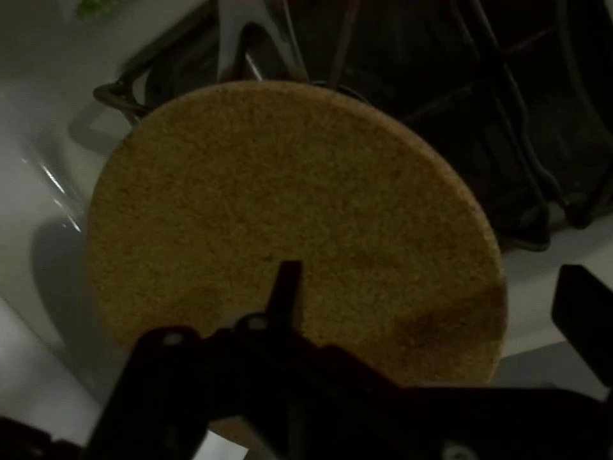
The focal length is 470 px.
Looking at the spot at x=388, y=313 and the spot at x=82, y=315, what sits nearer the lens is the spot at x=388, y=313.
Looking at the spot at x=127, y=160 and the spot at x=519, y=262, what sits nearer the lens is the spot at x=127, y=160.
Looking at the spot at x=173, y=345 and the coaster at x=292, y=211, what sits nearer the lens is the spot at x=173, y=345.
